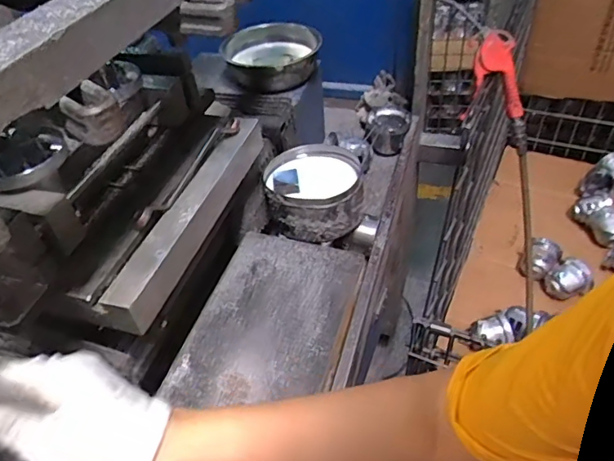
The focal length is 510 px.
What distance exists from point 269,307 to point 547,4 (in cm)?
103.5

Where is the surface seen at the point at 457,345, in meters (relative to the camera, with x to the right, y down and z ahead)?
(0.267, 0.203, 0.896)

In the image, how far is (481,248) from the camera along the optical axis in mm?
1293

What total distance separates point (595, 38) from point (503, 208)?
1.545 feet

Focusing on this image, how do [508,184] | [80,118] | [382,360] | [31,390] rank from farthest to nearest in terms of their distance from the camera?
[508,184], [382,360], [80,118], [31,390]

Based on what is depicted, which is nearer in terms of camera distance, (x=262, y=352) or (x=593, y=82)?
(x=262, y=352)

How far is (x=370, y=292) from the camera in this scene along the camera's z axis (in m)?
0.74

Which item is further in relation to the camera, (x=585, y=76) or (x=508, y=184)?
(x=508, y=184)

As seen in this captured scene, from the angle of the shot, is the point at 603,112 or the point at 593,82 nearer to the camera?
the point at 593,82

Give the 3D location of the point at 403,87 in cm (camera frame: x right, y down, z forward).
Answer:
(21.5, -31.8, 112.2)

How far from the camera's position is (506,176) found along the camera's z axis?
4.895 feet

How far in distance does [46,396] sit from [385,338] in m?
1.11

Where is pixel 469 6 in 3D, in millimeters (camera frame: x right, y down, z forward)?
(554, -766, 1730)

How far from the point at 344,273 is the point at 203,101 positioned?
1.061 ft

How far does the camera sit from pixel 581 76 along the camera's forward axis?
1.31 meters

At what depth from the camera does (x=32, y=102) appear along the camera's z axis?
0.33 m

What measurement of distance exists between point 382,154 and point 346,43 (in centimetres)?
25.4

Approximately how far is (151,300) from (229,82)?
1.895 ft

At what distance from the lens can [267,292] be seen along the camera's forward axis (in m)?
0.68

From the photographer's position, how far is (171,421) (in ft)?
1.06

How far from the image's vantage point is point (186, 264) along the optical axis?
0.55 m

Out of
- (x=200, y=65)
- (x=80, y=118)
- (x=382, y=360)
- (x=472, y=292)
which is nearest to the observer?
(x=80, y=118)

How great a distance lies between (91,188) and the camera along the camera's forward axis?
563mm
